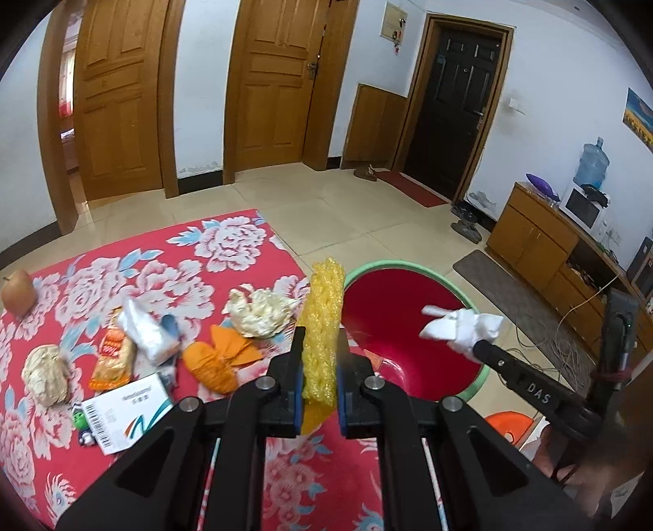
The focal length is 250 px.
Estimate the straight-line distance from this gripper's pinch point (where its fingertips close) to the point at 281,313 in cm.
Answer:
11.8

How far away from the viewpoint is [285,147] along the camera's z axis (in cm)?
209.9

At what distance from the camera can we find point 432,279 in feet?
1.283

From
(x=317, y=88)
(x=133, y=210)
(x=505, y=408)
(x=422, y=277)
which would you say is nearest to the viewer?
(x=422, y=277)

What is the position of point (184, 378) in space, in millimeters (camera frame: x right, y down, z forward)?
(-130, 101, 193)

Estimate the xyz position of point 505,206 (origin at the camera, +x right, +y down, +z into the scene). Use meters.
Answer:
(1.251, -0.438, 1.353)

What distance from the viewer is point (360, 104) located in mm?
1913

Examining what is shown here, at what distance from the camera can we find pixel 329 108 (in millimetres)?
1830

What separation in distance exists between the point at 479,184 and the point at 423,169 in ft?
2.388

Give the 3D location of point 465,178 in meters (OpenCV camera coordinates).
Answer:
(1.344, -0.867, 1.997)

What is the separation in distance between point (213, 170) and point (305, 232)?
890 mm

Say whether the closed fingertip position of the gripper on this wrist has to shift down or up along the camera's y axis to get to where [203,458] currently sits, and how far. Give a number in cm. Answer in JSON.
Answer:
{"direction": "down", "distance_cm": 1.8}

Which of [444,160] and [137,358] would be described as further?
[444,160]

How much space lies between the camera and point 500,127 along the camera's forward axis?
4.981ft

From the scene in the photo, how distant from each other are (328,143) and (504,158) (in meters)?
1.608

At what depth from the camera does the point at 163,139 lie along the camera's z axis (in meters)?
1.214

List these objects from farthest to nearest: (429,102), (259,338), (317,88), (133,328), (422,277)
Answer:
(429,102), (317,88), (422,277), (259,338), (133,328)

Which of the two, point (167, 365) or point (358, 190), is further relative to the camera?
point (358, 190)

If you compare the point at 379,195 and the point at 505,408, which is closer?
the point at 505,408

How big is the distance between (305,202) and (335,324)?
64.71 inches

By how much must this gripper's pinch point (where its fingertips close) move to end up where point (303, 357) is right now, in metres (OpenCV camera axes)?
(-0.008, 0.000, -0.034)

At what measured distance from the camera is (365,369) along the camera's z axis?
87 millimetres

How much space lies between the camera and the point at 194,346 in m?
0.200

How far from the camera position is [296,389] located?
0.076m

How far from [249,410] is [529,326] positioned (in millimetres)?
1632

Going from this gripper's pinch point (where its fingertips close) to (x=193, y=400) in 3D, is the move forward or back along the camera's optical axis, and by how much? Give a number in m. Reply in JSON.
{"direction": "back", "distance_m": 0.067}

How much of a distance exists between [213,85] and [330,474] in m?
1.836
